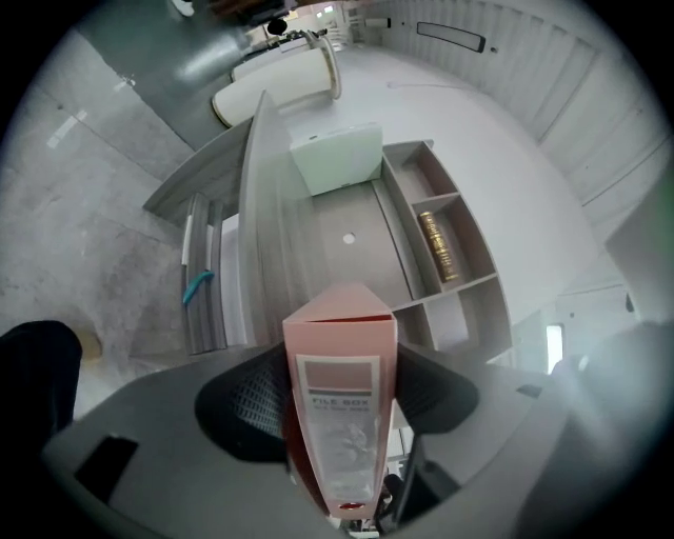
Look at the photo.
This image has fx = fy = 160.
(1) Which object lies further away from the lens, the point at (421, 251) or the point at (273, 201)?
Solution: point at (421, 251)
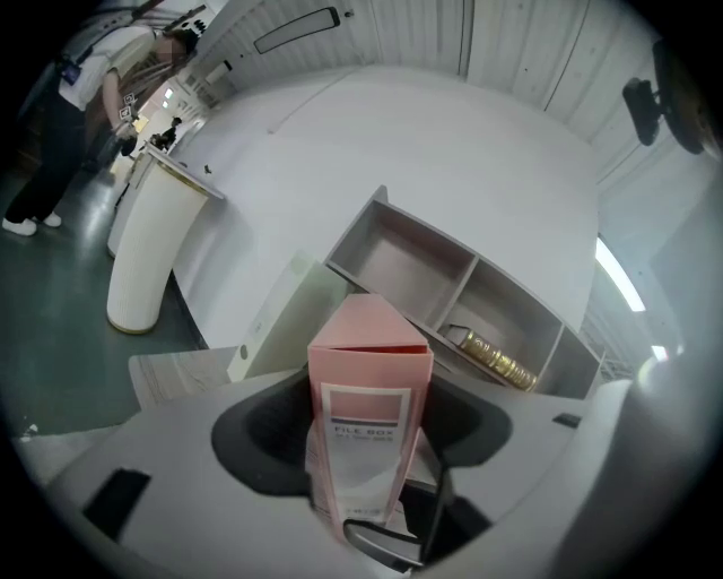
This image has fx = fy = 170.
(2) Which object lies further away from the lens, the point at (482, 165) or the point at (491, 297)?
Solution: point at (482, 165)
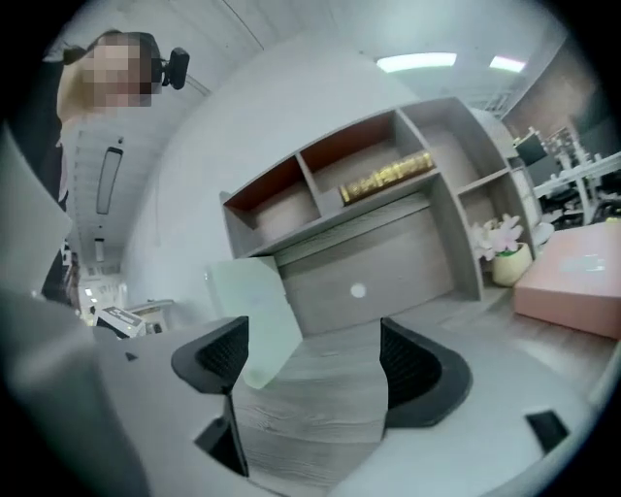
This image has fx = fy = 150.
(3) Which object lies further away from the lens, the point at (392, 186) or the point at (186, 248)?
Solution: point at (186, 248)
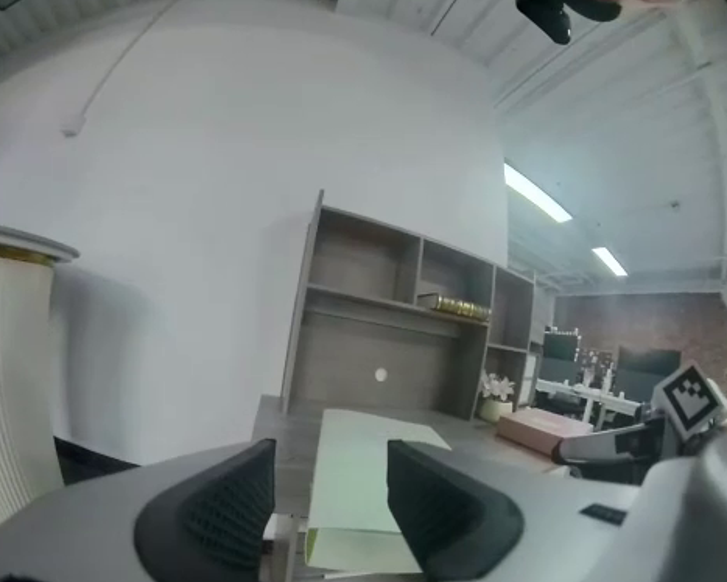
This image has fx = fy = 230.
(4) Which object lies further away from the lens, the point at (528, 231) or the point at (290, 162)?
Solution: point at (528, 231)
